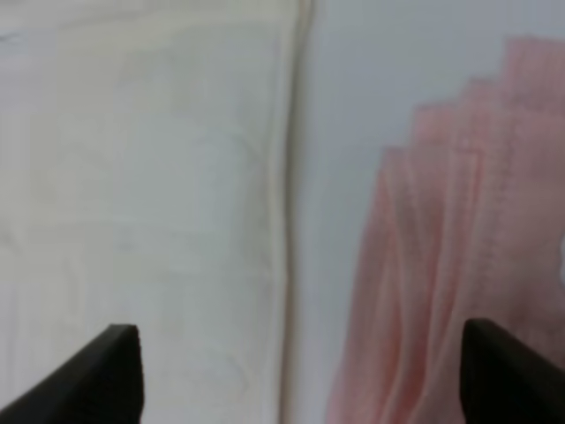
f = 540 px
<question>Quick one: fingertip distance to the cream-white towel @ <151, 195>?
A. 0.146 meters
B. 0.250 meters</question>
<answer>A</answer>
